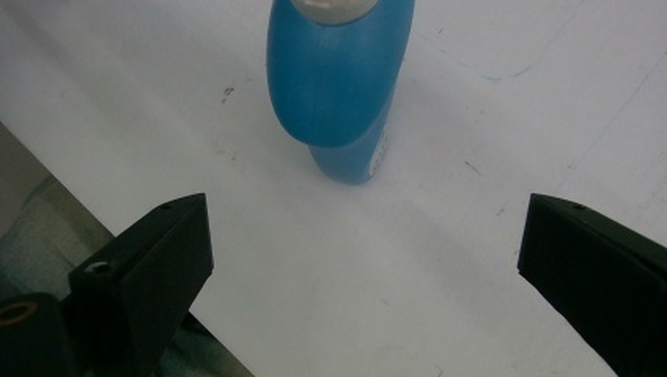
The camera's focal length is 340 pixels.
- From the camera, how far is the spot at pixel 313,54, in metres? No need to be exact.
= 0.11
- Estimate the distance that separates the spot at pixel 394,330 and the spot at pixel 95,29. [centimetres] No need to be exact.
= 38
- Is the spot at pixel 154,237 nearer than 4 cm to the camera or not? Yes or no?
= no
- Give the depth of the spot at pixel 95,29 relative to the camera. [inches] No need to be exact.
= 13
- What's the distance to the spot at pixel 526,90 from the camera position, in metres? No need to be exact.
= 0.27
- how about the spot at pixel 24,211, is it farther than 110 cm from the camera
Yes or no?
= no
